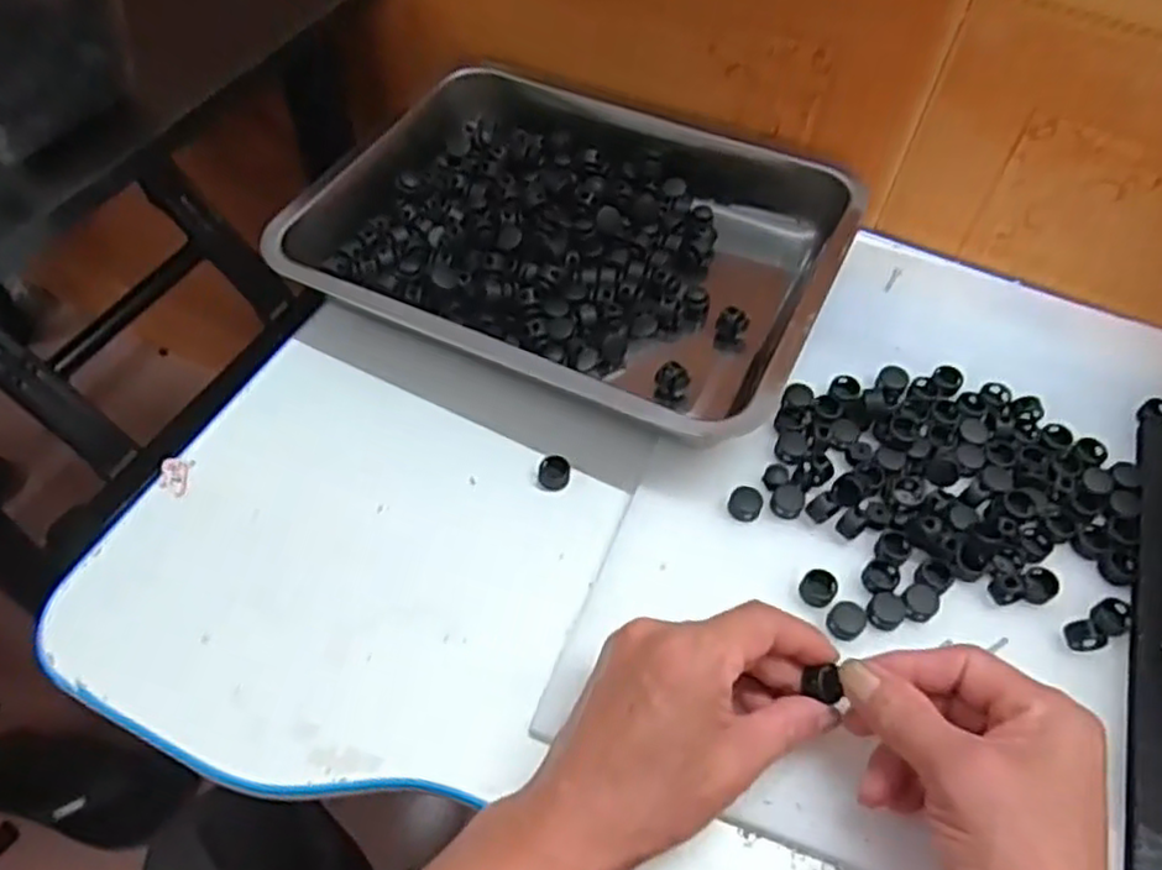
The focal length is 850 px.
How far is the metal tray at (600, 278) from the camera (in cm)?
52.6
